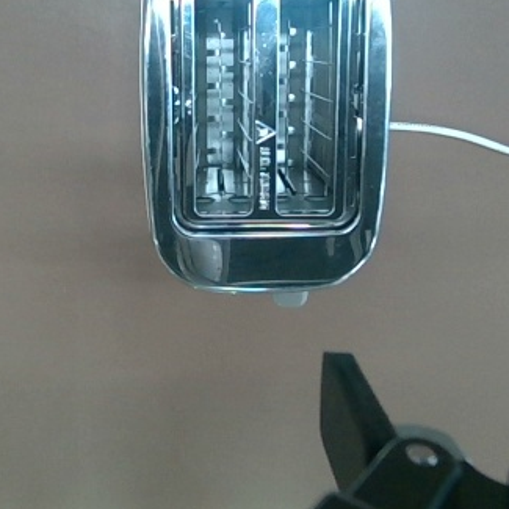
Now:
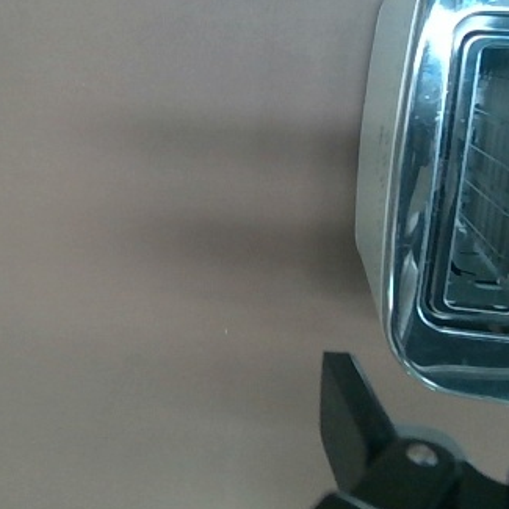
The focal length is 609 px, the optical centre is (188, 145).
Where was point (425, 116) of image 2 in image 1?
[157, 56]
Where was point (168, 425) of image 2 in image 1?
[21, 385]
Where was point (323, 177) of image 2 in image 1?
[133, 138]
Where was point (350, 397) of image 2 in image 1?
on the gripper
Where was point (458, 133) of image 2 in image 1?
[185, 68]
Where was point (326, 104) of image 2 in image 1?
[129, 72]
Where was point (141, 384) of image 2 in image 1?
out of view
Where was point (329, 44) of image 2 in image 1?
[125, 19]
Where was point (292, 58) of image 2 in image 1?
[94, 33]
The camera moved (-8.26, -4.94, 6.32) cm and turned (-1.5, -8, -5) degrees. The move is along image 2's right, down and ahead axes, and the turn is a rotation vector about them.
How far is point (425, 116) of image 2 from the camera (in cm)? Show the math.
In image 1: (157, 56)
Lens distortion: small
Without the rotation = (157, 56) rotated by (1.5, 8, 5) degrees = (251, 41)
Disparity in x = 251 − 425 = -174 px
Pixels from centre = 251 − 188 = 63 px
Depth = (focal length × move right − pixels from centre × move ahead) / disparity = (609 × (-8.26) − 63 × 6.32) / (-174) = (-5030.34 − 398.16) / (-174) = -5428.5 / (-174) = 31.2 cm
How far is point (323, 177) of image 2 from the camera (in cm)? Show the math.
In image 1: (133, 138)
Lens distortion: small
Without the rotation = (133, 138) rotated by (1.5, 8, 5) degrees = (220, 121)
Disparity in x = 220 − 323 = -103 px
Pixels from centre = 220 − 188 = 32 px
Depth = (focal length × move right − pixels from centre × move ahead) / disparity = (609 × (-8.26) − 32 × 6.32) / (-103) = (-5030.34 − 202.24) / (-103) = -5232.58 / (-103) = 50.8 cm
